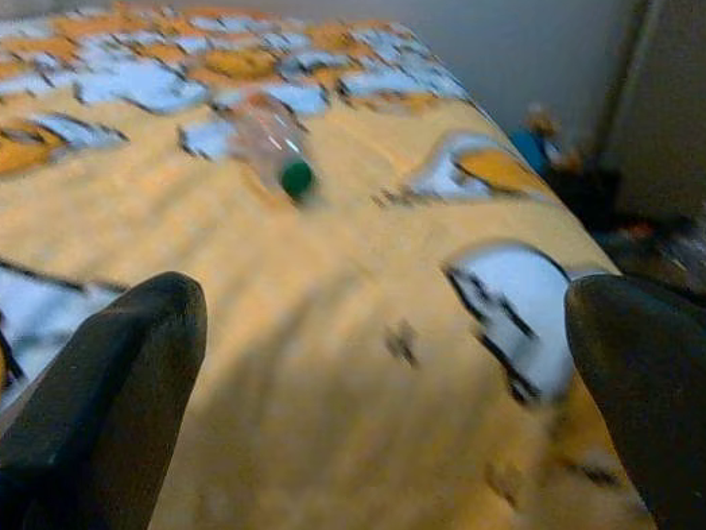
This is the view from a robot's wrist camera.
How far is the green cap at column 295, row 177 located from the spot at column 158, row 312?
about 354 mm
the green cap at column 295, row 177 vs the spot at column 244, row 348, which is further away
the green cap at column 295, row 177
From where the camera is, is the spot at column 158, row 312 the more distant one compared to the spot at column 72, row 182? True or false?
false
